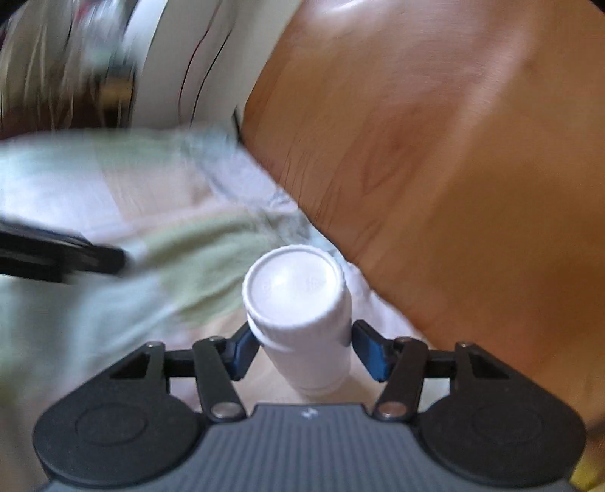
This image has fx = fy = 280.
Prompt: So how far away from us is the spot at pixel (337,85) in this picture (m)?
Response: Around 0.307 meters

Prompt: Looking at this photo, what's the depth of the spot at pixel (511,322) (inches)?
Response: Around 9.6 inches

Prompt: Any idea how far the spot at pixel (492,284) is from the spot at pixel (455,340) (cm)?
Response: Around 8.5 centimeters

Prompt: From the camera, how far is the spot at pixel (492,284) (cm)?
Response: Around 24.9 centimeters

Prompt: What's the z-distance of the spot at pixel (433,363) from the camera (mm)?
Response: Around 82 millimeters

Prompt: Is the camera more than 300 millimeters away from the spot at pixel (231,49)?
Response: Yes

